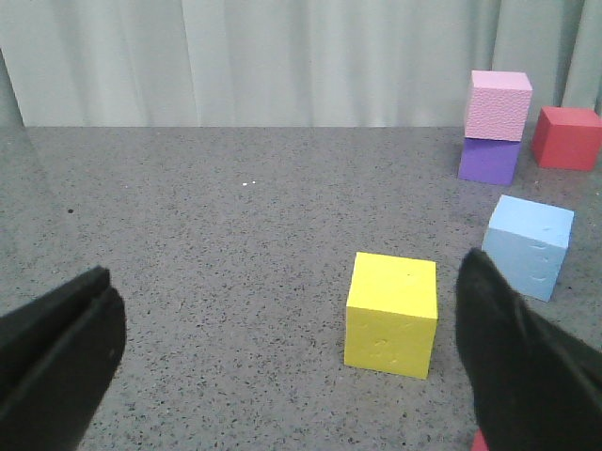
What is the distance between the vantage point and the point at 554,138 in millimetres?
568

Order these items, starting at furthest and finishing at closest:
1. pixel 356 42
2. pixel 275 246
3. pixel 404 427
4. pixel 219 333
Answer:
pixel 356 42
pixel 275 246
pixel 219 333
pixel 404 427

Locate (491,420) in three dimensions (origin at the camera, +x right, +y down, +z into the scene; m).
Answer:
(0.035, 0.040, 0.085)

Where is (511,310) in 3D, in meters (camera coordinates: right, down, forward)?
(0.037, 0.019, 0.082)

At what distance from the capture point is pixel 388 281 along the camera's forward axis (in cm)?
33.2

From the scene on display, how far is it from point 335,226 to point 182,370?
22.0cm

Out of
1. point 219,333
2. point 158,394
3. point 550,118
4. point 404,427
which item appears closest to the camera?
point 404,427

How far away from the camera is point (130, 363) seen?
13.94 inches

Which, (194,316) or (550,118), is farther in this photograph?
(550,118)

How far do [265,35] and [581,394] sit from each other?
664mm

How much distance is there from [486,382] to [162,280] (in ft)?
1.261

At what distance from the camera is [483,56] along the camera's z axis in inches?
25.99

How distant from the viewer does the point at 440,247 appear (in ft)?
1.510

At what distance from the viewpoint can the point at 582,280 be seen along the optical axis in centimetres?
41.5

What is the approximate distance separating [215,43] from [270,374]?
1.634ft

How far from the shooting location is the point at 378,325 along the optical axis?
0.316 m

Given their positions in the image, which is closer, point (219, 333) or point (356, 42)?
point (219, 333)

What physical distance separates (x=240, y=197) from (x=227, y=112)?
0.226m

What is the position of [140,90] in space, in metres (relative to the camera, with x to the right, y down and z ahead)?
(-0.250, -0.177, 0.719)

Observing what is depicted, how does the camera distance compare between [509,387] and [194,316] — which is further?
[194,316]

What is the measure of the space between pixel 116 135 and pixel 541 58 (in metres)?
0.632

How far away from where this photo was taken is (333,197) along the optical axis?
54.6 cm

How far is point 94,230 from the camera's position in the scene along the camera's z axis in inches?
19.81
